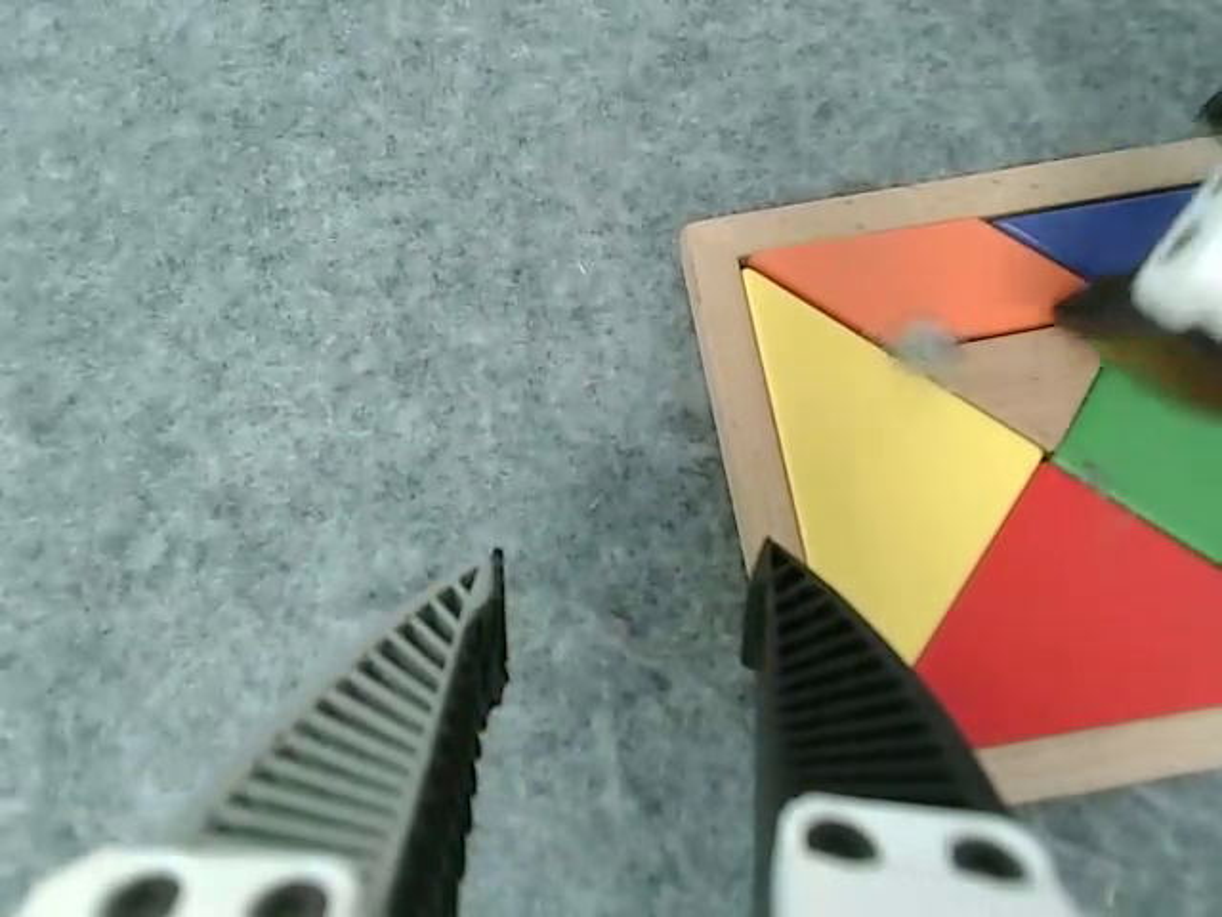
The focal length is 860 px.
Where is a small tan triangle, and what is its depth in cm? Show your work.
Pixel: (1028, 381)
Opposite edges: (976, 342), (1079, 405)
Apparent size = √((1079 - 976)² + (405 - 342)²) = 121 px
Actual size ≈ 2.3 cm
Depth = focal length · actual size / apparent size = 860 · 2.3 / 121 = 16.3 cm
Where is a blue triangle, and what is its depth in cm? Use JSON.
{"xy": [1104, 237], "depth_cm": 17.9}
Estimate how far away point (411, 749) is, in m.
0.090
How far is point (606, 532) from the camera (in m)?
0.175
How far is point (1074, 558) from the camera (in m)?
0.161
